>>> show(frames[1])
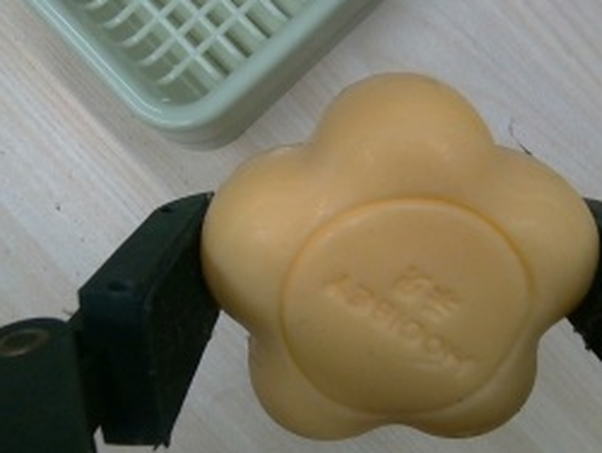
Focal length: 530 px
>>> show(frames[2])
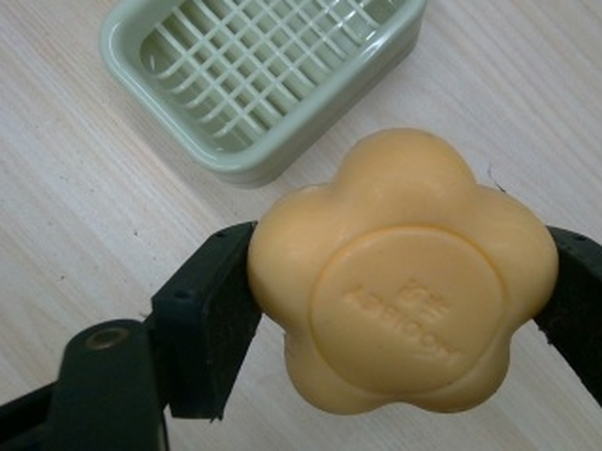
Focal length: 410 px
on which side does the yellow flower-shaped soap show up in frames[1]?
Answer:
Right
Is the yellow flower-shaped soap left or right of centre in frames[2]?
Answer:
Right
